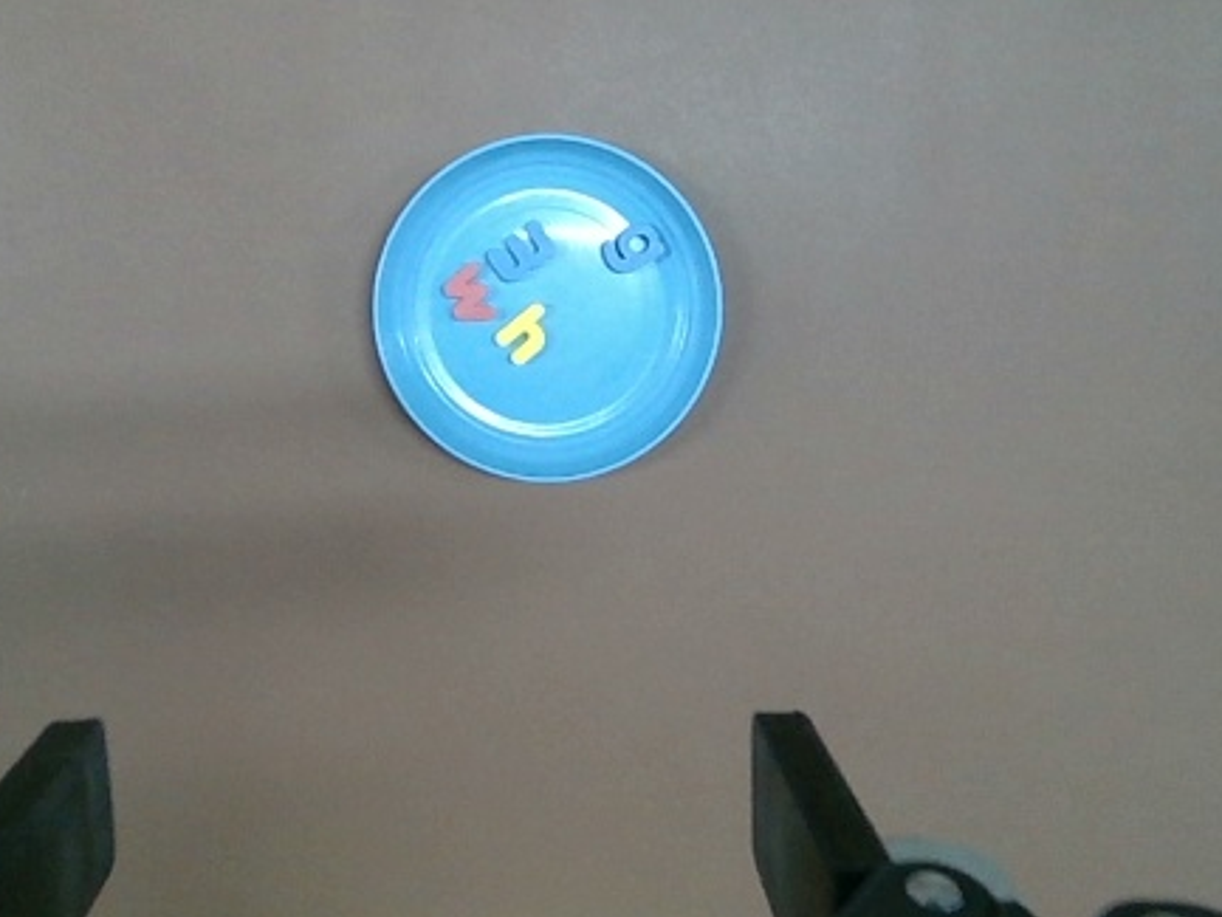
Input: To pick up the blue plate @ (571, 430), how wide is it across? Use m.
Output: Roughly 0.199 m
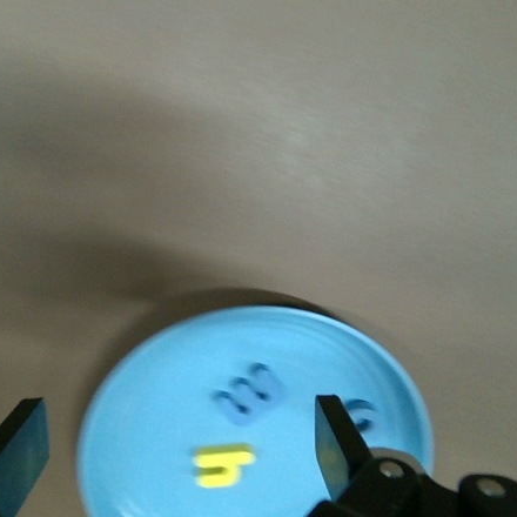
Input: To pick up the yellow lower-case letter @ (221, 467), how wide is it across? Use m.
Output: Roughly 0.033 m
